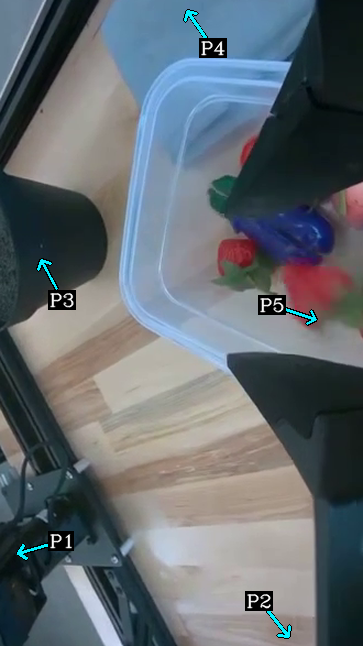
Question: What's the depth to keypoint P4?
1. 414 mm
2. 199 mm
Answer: 2

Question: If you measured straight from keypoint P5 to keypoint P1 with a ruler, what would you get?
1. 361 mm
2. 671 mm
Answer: 1

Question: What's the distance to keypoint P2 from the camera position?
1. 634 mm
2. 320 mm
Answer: 2

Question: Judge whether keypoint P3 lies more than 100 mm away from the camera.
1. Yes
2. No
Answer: 1

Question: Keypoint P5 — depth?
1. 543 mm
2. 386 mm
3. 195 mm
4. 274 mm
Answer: 3

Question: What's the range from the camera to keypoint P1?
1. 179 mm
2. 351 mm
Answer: 2

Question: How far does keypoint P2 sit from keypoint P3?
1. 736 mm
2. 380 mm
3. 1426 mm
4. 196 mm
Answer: 2

